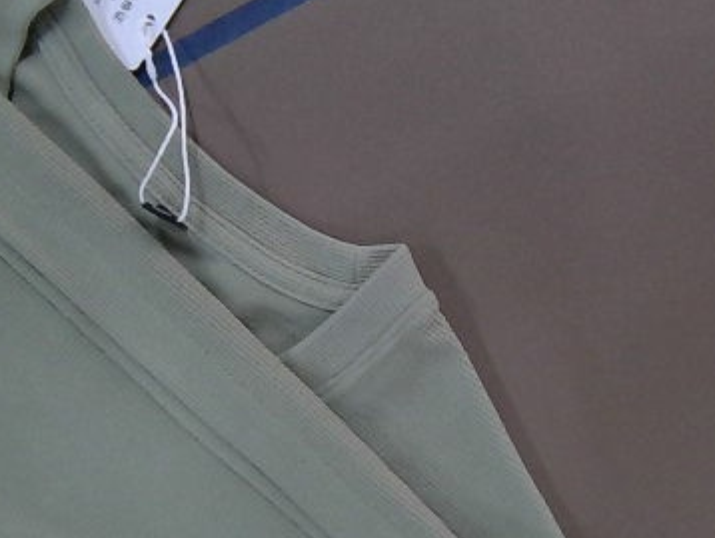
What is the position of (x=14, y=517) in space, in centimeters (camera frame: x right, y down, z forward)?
(-13.6, 9.9, 36.6)

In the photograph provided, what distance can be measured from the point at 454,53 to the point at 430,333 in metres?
0.102

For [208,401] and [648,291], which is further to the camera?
[208,401]

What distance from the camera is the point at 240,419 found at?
349 mm

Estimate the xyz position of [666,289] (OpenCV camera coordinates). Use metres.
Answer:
(0.110, 0.007, 0.327)

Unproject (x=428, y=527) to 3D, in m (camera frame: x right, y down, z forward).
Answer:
(0.026, 0.096, 0.336)

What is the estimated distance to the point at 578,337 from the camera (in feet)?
1.089

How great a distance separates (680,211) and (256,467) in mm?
182

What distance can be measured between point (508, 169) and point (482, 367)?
7.3 centimetres

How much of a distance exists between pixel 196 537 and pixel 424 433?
9.9cm

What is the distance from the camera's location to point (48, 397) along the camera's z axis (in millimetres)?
365

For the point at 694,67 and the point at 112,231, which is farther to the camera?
the point at 112,231

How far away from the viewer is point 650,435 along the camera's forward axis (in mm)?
326

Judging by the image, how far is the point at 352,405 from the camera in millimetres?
340

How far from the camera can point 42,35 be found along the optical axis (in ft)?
1.178

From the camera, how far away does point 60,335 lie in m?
0.364

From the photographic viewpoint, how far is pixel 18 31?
361 millimetres

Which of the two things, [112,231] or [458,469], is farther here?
[112,231]

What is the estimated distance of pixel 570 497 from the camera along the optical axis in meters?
0.330

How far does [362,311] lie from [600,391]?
91 mm

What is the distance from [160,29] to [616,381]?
213 mm
